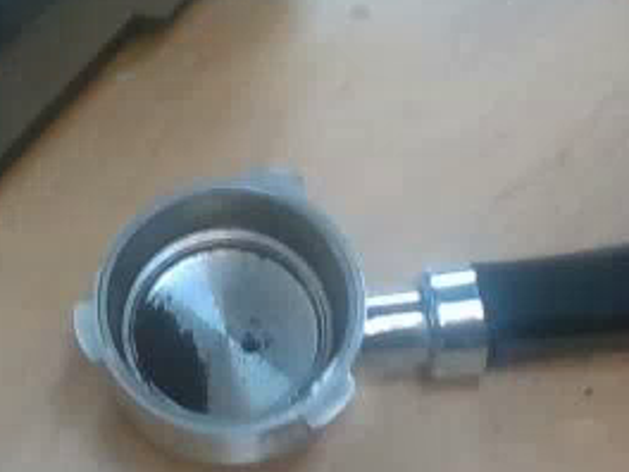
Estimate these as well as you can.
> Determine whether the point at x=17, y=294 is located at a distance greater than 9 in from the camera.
Yes
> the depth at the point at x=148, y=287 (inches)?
13
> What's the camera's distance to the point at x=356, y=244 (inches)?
15
